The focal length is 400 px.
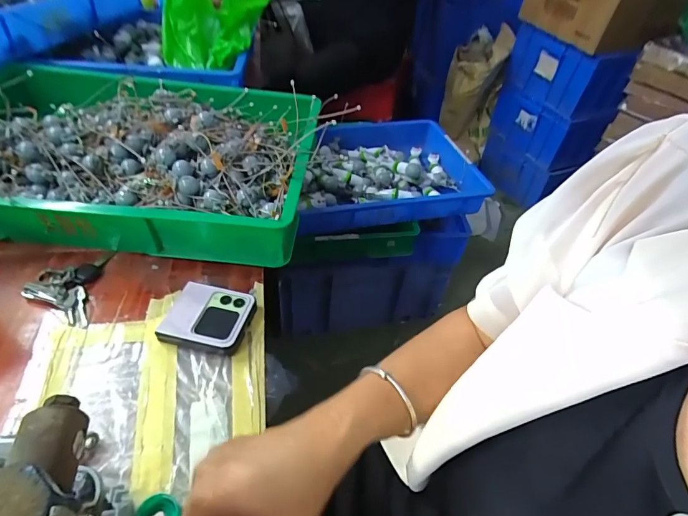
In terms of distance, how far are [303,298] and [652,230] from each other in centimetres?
98.9

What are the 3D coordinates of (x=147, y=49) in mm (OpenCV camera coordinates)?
(-514, -545, 1045)

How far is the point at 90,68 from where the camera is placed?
0.79 metres

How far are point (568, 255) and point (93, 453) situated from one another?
42.0 cm

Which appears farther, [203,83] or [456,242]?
[456,242]

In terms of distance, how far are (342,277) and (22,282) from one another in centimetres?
74.1

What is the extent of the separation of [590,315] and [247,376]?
32.6cm

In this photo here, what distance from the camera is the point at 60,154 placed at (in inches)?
22.09

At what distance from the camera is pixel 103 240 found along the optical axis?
52.7cm

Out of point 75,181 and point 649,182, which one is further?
point 75,181

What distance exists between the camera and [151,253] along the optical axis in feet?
1.72

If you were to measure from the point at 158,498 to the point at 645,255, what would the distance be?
0.38 m

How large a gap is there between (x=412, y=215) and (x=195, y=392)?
0.67 m

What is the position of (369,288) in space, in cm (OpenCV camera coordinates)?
(7.6, 9.1, 117.7)

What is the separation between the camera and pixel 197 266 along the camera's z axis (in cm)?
52.6

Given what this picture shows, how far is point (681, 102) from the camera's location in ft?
4.97

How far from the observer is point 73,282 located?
1.596 feet

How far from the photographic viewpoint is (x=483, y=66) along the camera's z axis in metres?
2.26

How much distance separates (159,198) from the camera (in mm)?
525

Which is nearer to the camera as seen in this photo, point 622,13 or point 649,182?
point 649,182

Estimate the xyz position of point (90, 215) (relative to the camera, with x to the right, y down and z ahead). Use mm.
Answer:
(-304, -50, 479)

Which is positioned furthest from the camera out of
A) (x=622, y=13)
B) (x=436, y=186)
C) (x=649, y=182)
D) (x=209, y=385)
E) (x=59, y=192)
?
(x=622, y=13)

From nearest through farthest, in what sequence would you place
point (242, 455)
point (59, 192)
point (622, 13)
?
point (242, 455), point (59, 192), point (622, 13)
